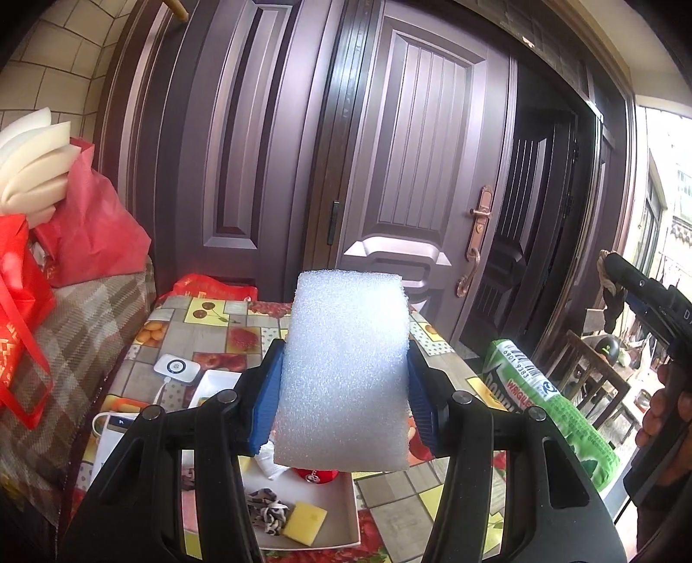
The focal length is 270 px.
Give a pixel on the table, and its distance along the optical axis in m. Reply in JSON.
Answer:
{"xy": [208, 329], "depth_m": 0.593}

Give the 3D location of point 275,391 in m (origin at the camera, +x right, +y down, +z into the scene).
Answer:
(-0.025, 0.041, 0.092)

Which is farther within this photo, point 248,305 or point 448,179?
point 448,179

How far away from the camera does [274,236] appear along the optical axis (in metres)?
0.94

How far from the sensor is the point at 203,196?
2.723 feet

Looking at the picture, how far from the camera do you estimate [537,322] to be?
154.8cm

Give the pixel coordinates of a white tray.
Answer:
(346, 520)

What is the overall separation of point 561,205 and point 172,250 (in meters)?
2.19

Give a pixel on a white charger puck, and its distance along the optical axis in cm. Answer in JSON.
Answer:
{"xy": [176, 368], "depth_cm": 43.8}

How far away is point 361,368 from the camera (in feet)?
0.34

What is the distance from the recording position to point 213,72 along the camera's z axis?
64.1 cm

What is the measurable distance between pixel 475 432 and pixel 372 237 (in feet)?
3.31

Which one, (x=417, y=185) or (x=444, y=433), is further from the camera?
(x=417, y=185)

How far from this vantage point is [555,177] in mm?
1276

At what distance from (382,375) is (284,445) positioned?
0.157 ft

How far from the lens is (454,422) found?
2.71 inches

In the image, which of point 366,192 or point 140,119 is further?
point 366,192

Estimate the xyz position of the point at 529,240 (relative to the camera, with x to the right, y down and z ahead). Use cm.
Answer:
(133.7, -30.6, 154.7)

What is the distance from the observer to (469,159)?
0.97 m

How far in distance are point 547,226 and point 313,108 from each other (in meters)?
1.65

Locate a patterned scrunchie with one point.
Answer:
[268, 513]

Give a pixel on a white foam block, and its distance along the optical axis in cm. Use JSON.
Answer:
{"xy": [346, 373], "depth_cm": 10.1}
